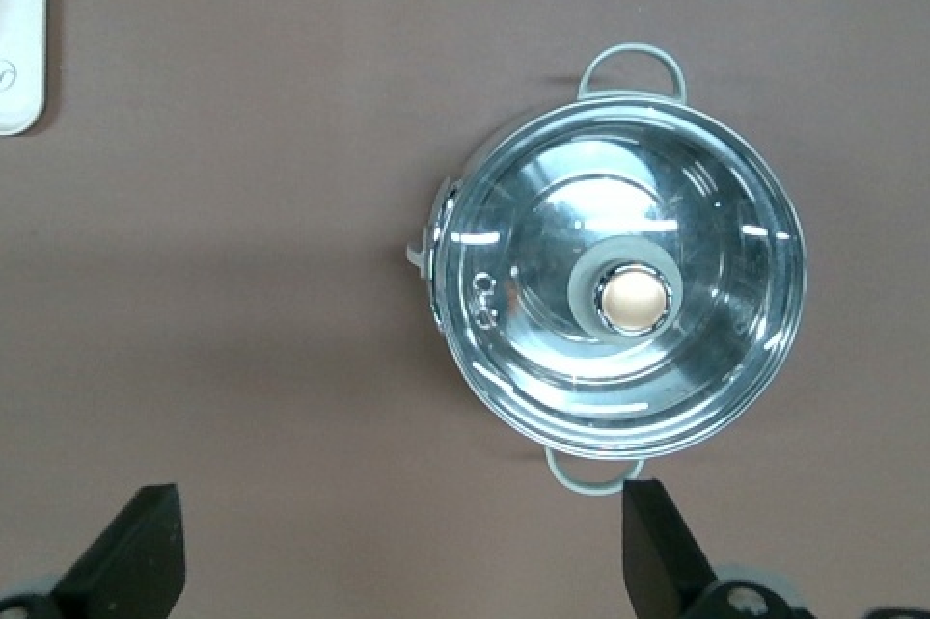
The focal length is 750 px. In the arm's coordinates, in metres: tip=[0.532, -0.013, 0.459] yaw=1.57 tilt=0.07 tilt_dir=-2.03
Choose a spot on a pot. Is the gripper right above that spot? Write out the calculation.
Pot: pixel (608, 259)
Where the gripper would land: (463, 268)
Gap right in the image ≈ 0.089 m
Gap up in the image ≈ 0.012 m
Image right, in the arm's axes = (cos(yaw), sin(yaw)) = (cos(1.57), sin(1.57)) = (0.001, 1.000)
Image up, in the arm's axes = (-sin(yaw), cos(yaw)) = (-1.000, 0.001)
Move = gap right × image right + gap up × image up = 0.089 × (0.001, 1.000) + 0.012 × (-1.000, 0.001) = (-0.012, 0.089) m
New position = tip + move = (0.532, -0.013) + (-0.012, 0.089) = (0.520, 0.076) m
Length of the move = √((-0.012)² + 0.089²) = 0.090 m
Lined up (within 0.02 m)? 0.090 ≥ 0.02, so no
